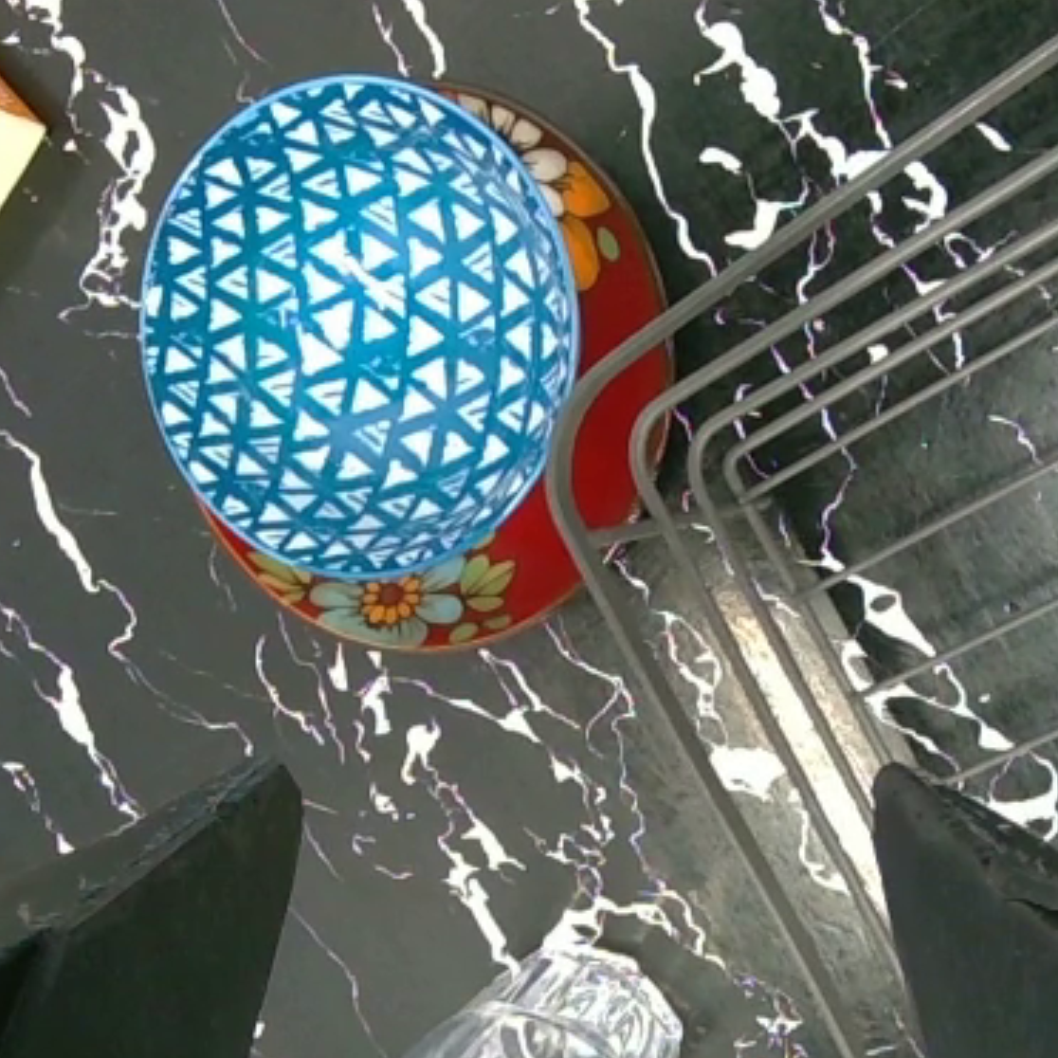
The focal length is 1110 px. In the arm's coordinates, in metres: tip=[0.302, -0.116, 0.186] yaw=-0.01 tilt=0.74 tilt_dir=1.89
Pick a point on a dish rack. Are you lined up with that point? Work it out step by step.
Dish rack: pixel (834, 658)
Going straight down, the gripper lands at: (769, 607)
Gap right in the image ≈ 0.019 m
Gap up in the image ≈ -0.014 m
Image right, in the arm's axes = (cos(yaw), sin(yaw)) = (cos(-0.01), sin(-0.01)) = (1.000, -0.010)
Image up, in the arm's axes = (-sin(yaw), cos(yaw)) = (0.010, 1.000)
Move = gap right * image right + gap up * image up = 0.019 * (1.000, -0.010) + (-0.014) * (0.010, 1.000) = (0.019, -0.014) m
New position = tip + move = (0.302, -0.116) + (0.019, -0.014) = (0.321, -0.130) m
Length of the move = sqrt(0.019^2 + (-0.014)^2) = 0.024 m
Lined up (within 0.02 m)? 0.024 >= 0.02, so no
